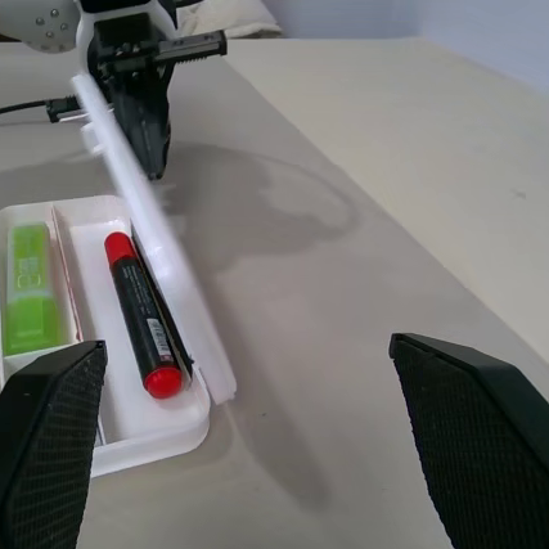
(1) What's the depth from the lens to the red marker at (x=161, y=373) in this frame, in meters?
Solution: It's about 0.221 m away.
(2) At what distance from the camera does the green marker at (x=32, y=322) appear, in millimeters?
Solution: I'd estimate 241 mm.
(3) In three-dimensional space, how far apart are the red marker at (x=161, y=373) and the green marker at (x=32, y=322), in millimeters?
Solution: ~70 mm
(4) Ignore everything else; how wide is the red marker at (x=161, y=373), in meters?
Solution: About 0.018 m.
